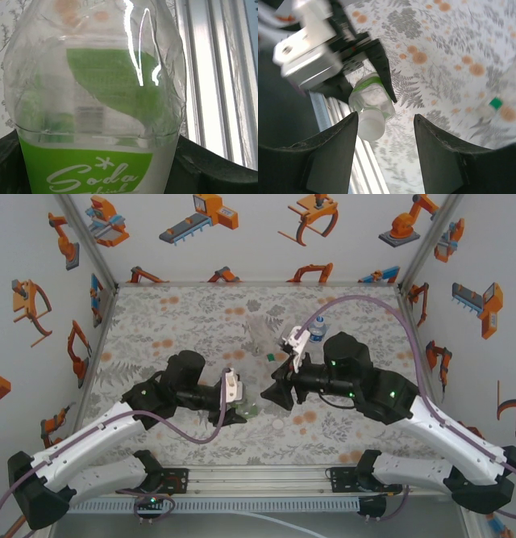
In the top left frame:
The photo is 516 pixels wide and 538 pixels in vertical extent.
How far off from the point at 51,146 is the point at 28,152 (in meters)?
0.011

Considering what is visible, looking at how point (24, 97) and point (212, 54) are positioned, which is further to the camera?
point (212, 54)

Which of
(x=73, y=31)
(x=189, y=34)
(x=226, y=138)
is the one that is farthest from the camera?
(x=189, y=34)

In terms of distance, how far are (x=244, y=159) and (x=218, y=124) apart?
4.7 centimetres

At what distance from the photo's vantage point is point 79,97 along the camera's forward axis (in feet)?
0.243

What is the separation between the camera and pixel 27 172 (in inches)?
3.68

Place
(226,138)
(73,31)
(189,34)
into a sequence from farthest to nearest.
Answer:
(189,34) > (226,138) > (73,31)

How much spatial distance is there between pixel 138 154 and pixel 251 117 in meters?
0.306

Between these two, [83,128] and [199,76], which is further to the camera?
[199,76]

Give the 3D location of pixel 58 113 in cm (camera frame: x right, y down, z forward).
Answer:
(-1.9, 0.4, 7.5)

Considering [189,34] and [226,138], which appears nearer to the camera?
[226,138]

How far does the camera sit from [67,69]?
0.074 metres

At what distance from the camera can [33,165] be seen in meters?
0.086

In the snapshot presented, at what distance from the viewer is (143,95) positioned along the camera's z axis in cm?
7.8

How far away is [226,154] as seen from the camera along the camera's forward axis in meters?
0.342

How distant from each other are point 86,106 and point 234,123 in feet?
1.011

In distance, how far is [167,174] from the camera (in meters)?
0.094

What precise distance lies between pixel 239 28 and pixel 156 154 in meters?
0.336

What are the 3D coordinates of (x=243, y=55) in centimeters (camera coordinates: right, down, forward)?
(14.2, -5.2, 36.7)

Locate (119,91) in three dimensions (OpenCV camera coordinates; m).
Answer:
(-0.003, -0.002, 0.075)

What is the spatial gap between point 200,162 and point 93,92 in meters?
0.038

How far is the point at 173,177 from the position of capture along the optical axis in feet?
0.306

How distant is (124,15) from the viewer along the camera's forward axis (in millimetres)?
71
